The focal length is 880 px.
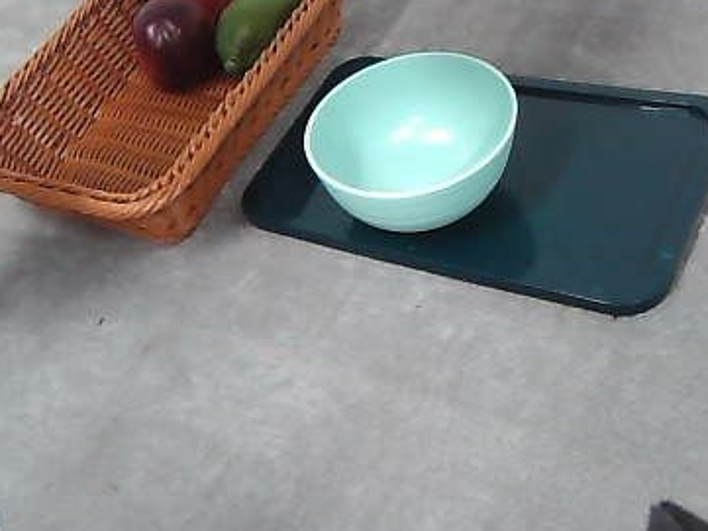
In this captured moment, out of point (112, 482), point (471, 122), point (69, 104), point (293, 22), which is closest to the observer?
point (112, 482)

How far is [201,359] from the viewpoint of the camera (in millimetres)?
497

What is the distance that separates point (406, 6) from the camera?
67.7 cm

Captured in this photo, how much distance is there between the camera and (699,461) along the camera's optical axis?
0.40 metres

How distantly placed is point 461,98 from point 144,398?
255mm

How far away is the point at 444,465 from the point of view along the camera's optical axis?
0.42 meters

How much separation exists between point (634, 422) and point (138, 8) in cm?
48.2

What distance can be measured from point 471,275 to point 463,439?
10.1 cm

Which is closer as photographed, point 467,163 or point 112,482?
point 112,482

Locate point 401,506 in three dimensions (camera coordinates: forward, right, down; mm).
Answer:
(412, 22, 114)

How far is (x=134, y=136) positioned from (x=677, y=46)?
36.7cm

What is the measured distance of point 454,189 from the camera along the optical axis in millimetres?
467

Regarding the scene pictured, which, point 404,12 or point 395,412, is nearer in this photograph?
point 395,412

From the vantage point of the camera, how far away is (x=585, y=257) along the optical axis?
0.48 metres

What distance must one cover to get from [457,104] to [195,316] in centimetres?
20.2

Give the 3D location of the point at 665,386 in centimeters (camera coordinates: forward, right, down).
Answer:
(42.5, 14.8, 5.8)

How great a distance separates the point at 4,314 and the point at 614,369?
1.216 feet

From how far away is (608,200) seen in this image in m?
0.50

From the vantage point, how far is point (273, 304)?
51.4cm

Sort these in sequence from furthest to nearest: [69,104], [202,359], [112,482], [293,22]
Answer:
[69,104]
[293,22]
[202,359]
[112,482]

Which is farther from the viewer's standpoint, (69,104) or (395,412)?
(69,104)

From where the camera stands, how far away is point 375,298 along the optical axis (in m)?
0.50

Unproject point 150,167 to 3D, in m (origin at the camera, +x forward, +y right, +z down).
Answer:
(0.606, -0.140, -0.067)
